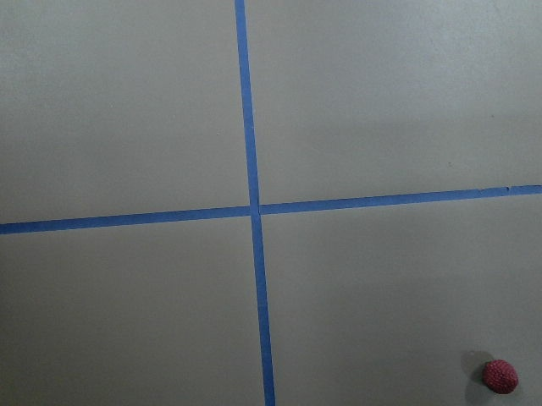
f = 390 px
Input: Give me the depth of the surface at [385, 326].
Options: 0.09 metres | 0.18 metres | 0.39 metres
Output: 0.39 metres
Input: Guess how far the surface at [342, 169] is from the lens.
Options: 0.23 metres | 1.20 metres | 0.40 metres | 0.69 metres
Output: 0.40 metres
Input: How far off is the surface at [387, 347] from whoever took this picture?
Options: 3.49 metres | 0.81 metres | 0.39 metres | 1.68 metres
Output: 0.39 metres
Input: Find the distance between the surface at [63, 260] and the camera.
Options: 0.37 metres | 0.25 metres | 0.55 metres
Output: 0.37 metres
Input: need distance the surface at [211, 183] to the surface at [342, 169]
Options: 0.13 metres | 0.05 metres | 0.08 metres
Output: 0.13 metres
